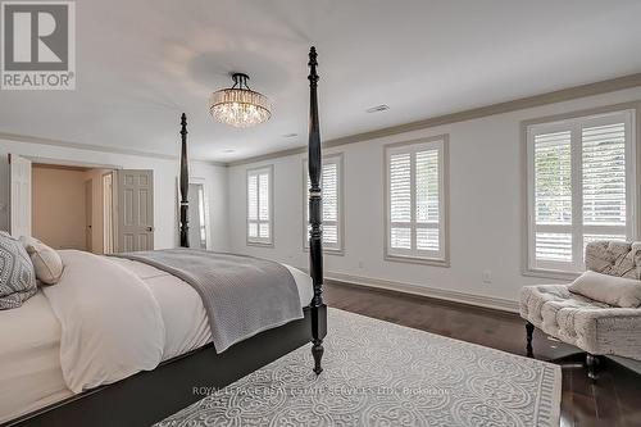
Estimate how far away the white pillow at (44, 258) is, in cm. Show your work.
Edge pixels: (31, 236), (52, 285)
True span ≈ 28.6 cm
Span in the image = √((52 - 31)² + (285 - 236)²) = 53 px
Focal length ≈ 300 px
Distance from the camera = focal length · true span / span in the image = 300 · 28.6 / 53 = 161.9 cm
